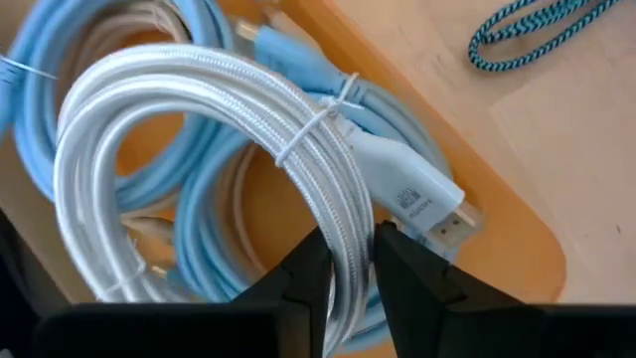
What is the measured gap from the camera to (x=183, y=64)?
90 millimetres

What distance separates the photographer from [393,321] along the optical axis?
86 mm

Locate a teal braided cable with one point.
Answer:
[538,24]

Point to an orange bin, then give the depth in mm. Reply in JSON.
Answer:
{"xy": [273, 204], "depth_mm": 172}

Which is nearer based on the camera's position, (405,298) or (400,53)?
(405,298)

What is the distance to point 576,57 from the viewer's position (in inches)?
4.99

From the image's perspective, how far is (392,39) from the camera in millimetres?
149

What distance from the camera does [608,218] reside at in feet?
0.436

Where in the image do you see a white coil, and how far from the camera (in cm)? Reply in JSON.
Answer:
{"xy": [247, 94], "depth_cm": 8.8}

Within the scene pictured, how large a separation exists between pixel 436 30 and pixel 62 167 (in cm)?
15.7

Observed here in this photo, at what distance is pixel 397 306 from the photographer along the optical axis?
3.24 inches

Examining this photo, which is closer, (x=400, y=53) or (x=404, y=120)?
(x=404, y=120)

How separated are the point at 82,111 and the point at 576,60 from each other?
0.182m

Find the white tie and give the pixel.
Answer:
(313, 124)

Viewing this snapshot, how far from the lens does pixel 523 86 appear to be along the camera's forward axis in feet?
0.442

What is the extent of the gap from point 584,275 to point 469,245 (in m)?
0.048

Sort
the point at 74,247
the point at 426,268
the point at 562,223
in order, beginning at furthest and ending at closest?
1. the point at 562,223
2. the point at 74,247
3. the point at 426,268

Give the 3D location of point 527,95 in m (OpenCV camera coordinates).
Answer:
(0.088, -0.036, 0.135)

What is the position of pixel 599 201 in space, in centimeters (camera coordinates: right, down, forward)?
(11.8, 0.9, 13.3)

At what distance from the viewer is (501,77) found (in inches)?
5.38

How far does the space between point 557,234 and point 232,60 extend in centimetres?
15.1
